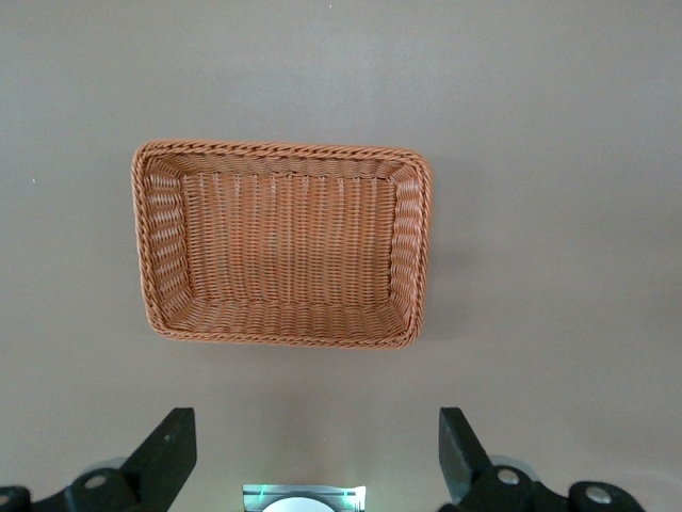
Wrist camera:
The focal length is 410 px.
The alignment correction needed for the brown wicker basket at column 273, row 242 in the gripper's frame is 9 cm to the left and 5 cm up.
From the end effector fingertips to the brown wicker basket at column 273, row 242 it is 41 cm.
